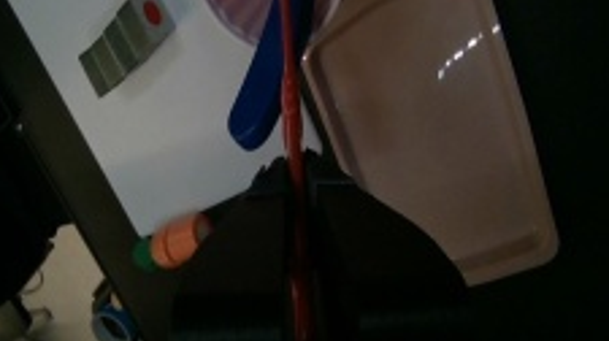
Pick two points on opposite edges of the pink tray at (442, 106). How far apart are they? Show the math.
True size ~ 15.0 cm
Edge pixels: (337, 153), (521, 97)
Size in the image = sqrt((521 - 337)**2 + (153 - 97)**2) = 192 px
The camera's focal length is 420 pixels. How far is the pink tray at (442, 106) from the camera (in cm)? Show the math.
Distance = focal length * true size / size in the image = 420 * 15.0 / 192 = 32.8 cm
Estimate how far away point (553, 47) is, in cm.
29.9
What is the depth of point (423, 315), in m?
0.07
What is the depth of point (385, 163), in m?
0.38
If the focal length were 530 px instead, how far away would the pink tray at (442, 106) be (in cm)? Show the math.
Distance = focal length * true size / size in the image = 530 * 15.0 / 192 = 41.4 cm
